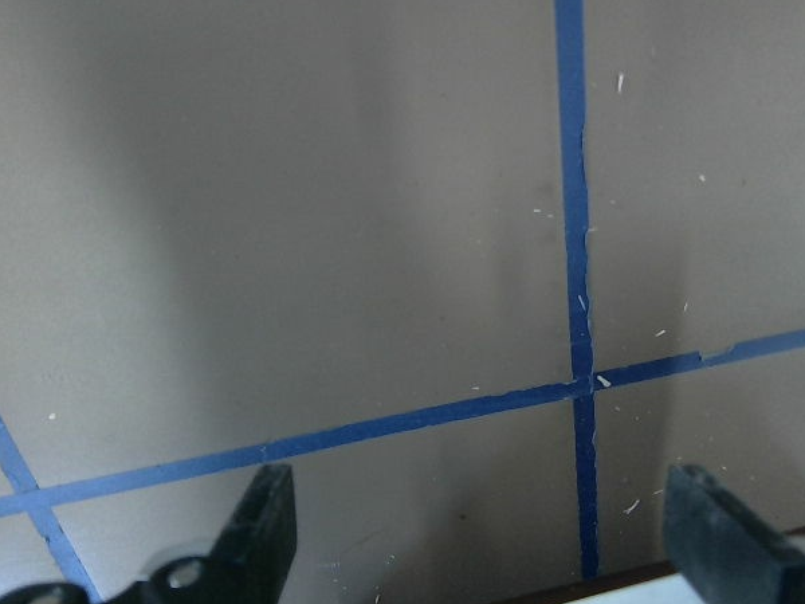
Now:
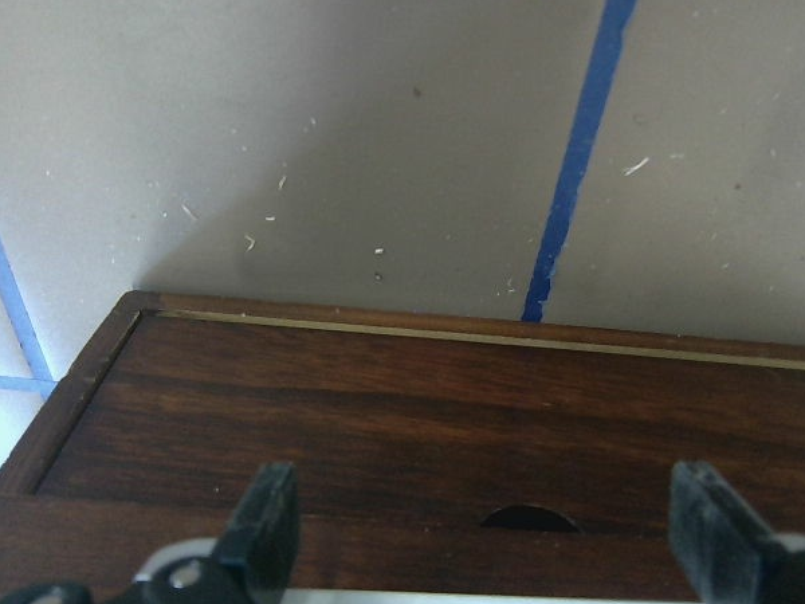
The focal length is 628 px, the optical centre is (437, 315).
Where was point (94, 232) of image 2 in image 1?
out of view
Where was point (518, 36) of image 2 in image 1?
[522, 466]
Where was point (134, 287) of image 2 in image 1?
out of view
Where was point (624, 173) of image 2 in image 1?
[625, 513]
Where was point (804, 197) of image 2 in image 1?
[759, 484]
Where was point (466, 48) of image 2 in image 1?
[488, 484]
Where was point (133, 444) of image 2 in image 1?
out of view
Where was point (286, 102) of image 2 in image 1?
[370, 553]
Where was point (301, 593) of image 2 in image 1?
out of view
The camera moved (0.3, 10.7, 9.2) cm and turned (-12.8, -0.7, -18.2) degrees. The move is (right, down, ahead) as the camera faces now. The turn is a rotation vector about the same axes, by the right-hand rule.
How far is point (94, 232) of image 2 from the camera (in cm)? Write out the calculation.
Same point in image 1: out of view, so can't triangulate
Estimated depth ~ 26.4 cm
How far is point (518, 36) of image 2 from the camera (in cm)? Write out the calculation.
Same point in image 1: (522, 466)
Lens distortion: small
With the camera's turn undone = (522, 466) rotated by (12.8, 0.7, 18.2) degrees = (499, 345)
Parallax in y = 345 - 36 = 309 px
Pixels from centre = 345 - 315 = 30 px
Depth = (focal length * move down - pixels from centre * move ahead) / parallax = (628 * 10.7 - 30 * 9.2) / 309 = (6719.6 - 276) / 309 = 6443.6 / 309 = 20.9 cm
